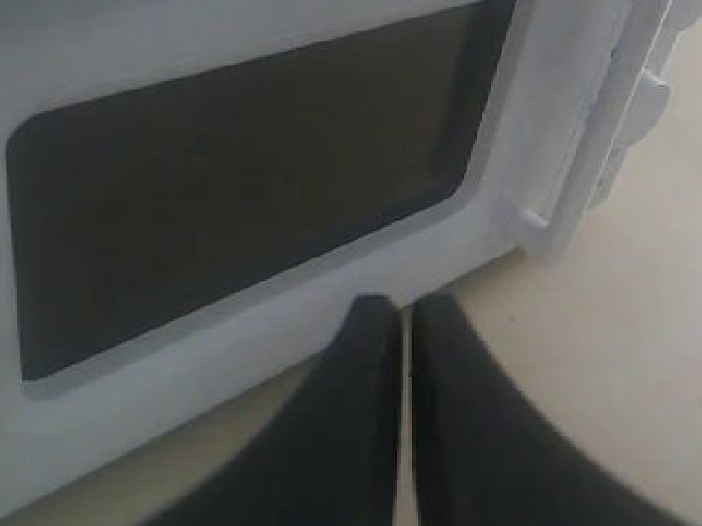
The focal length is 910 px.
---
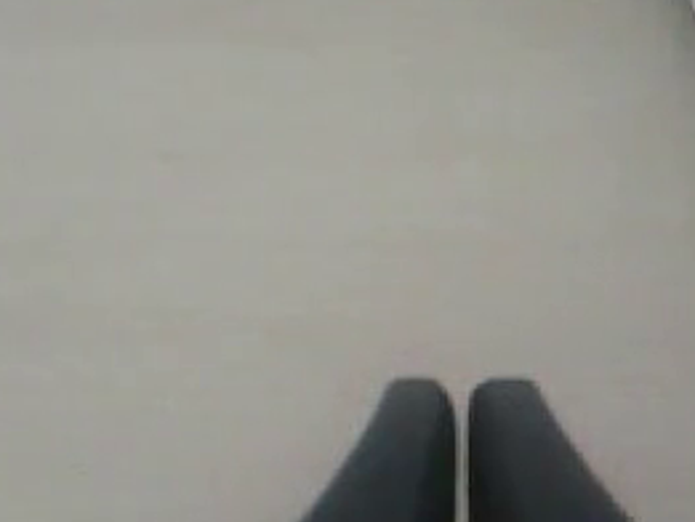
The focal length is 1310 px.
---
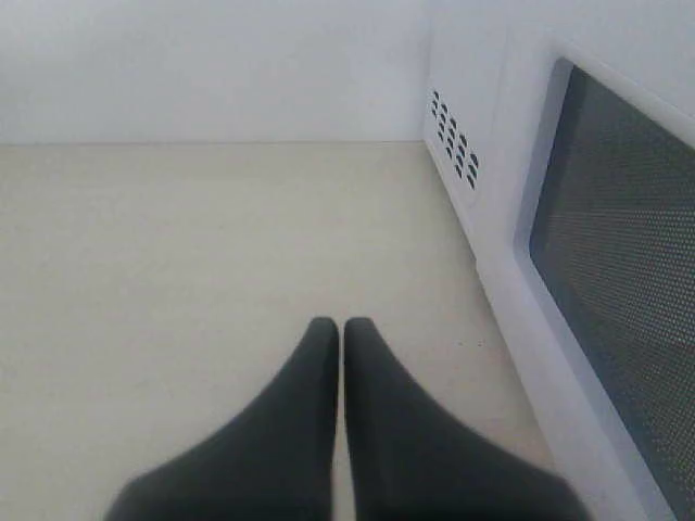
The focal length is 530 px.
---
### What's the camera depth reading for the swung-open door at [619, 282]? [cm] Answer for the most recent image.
25 centimetres

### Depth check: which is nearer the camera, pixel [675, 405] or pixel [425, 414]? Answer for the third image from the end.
pixel [425, 414]

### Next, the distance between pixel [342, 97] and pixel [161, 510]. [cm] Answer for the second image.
24 centimetres

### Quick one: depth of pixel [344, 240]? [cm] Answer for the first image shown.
41 centimetres

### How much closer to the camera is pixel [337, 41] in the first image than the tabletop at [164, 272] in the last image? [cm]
16 centimetres

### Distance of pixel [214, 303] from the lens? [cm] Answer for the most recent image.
43 centimetres

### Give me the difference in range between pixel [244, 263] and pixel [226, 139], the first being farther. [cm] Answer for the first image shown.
6 centimetres

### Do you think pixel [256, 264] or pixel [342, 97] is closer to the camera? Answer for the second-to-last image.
pixel [256, 264]

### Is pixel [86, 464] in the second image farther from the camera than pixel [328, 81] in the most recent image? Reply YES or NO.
NO

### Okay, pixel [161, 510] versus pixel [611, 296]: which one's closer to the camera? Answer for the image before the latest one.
pixel [161, 510]

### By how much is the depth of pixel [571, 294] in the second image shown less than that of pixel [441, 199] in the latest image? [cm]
13 centimetres

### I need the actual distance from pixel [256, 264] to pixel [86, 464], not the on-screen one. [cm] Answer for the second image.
11 centimetres

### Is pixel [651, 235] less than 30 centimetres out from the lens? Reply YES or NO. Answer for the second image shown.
NO

